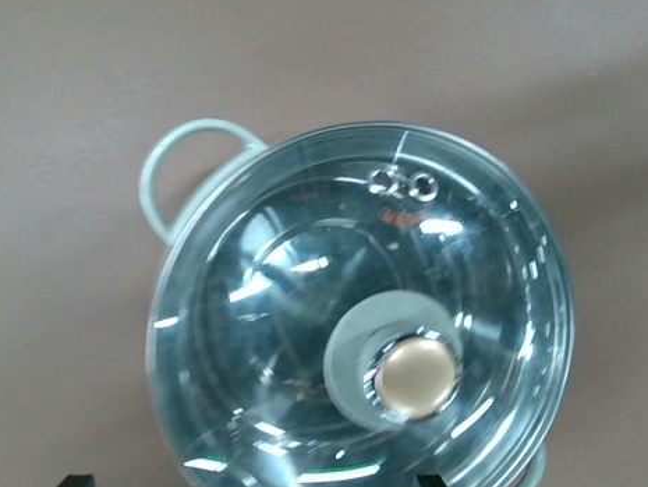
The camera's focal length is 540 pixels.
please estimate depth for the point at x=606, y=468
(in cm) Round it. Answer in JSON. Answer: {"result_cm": 50}
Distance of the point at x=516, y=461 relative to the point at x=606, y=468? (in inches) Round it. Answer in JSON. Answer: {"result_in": 10}
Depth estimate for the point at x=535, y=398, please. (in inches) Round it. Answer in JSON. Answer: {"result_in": 12}
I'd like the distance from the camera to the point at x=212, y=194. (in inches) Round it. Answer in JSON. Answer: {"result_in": 10}
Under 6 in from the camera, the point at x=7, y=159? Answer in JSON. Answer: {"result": false}
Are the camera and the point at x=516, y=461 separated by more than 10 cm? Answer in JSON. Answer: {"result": true}
